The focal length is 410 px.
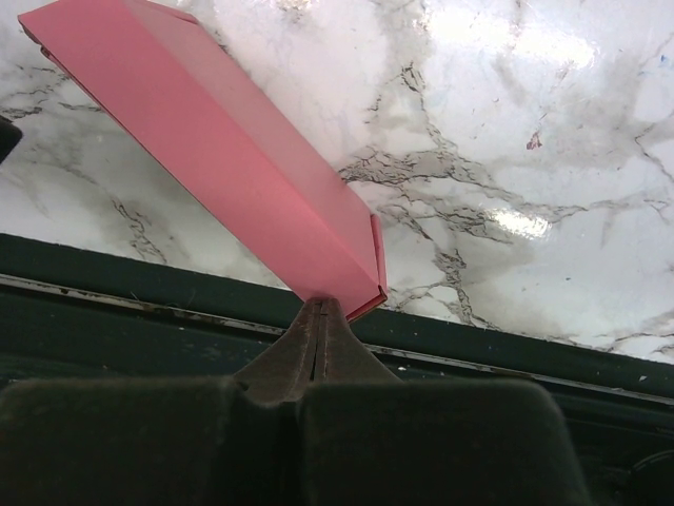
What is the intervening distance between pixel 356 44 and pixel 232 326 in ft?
0.56

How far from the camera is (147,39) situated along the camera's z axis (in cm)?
11.6

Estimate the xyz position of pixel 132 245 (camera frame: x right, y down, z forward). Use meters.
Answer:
(-0.114, -0.006, 0.226)

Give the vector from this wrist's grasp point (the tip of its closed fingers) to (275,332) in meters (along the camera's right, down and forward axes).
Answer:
(-0.034, 0.028, 0.107)

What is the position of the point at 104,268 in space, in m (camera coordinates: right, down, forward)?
(-0.136, 0.008, 0.237)

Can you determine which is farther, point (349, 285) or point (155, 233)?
point (155, 233)

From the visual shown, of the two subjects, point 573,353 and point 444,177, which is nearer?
point 444,177

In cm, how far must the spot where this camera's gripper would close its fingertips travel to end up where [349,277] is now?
1.6

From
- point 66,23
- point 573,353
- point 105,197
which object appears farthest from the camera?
point 573,353

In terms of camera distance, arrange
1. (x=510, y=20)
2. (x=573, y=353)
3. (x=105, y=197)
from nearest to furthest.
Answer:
(x=510, y=20)
(x=105, y=197)
(x=573, y=353)

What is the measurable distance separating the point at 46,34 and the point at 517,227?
0.692 feet

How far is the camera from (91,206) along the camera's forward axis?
21.8 cm

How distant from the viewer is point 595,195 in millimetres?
213

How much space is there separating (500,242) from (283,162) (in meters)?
0.14

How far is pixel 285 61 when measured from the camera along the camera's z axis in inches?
7.46

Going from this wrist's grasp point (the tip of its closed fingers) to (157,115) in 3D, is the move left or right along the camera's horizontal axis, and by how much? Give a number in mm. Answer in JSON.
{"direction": "left", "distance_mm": 48}

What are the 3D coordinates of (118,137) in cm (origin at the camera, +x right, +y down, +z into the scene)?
(-11.0, -5.8, 20.4)

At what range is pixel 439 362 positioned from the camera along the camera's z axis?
267mm

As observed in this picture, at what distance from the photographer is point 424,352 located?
0.27 m

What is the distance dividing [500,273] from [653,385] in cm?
14.3

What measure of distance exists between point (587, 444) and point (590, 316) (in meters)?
0.10

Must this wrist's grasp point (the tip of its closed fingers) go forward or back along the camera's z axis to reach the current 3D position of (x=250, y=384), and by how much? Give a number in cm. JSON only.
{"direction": "back", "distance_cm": 7.4}

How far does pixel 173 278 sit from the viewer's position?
0.24 m

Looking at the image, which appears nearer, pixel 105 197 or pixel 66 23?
pixel 66 23

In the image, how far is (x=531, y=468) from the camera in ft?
0.10

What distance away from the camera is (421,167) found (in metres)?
0.21

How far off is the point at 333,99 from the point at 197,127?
89 millimetres
